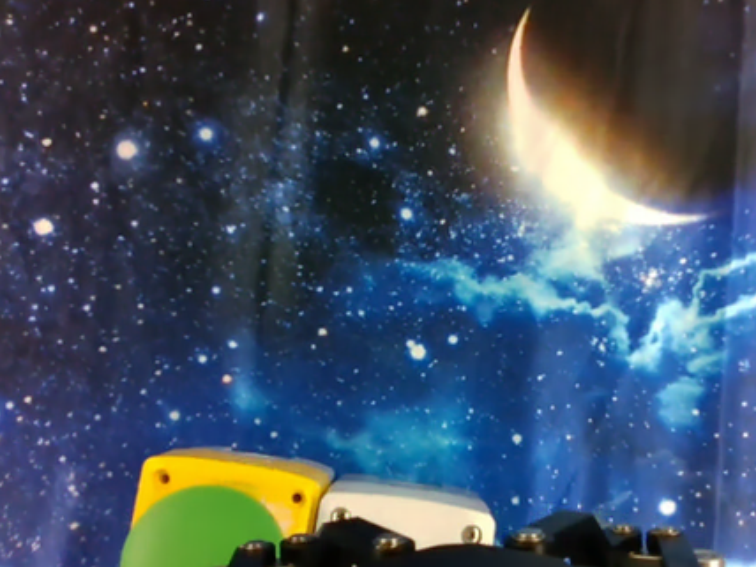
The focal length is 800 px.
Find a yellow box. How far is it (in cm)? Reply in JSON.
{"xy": [219, 521], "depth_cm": 29.9}
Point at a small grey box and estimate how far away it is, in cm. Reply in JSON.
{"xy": [414, 511], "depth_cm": 31.8}
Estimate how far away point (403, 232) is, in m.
0.398
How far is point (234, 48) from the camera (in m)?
0.399
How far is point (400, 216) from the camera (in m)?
0.399
